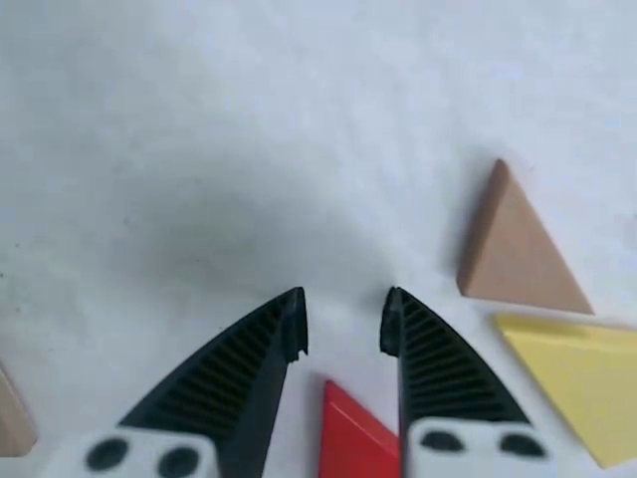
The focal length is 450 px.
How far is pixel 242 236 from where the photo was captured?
115 millimetres

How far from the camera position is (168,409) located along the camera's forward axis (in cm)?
8.7

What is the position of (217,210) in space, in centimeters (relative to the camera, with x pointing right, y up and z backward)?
(-2.8, 0.7, -11.2)

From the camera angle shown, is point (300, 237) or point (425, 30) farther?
point (300, 237)

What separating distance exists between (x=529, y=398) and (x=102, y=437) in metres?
0.118

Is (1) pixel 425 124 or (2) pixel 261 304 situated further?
(2) pixel 261 304

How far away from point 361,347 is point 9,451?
14.2 cm

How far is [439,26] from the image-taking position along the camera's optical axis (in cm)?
8.9

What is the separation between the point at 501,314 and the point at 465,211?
0.033 m

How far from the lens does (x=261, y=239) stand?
11.5cm

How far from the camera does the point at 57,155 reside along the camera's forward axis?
10.7 centimetres

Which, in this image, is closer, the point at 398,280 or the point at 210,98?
the point at 210,98

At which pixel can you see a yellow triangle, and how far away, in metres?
(578, 373), 0.121 metres

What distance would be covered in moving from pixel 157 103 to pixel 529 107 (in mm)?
80

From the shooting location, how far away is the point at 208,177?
0.108m

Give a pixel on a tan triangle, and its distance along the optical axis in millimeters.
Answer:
[513, 244], 103 millimeters

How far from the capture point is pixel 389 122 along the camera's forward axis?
0.098 meters

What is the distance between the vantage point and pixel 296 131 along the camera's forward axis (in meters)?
0.101

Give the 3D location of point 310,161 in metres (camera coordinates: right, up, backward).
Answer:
(-0.004, 0.018, -0.104)
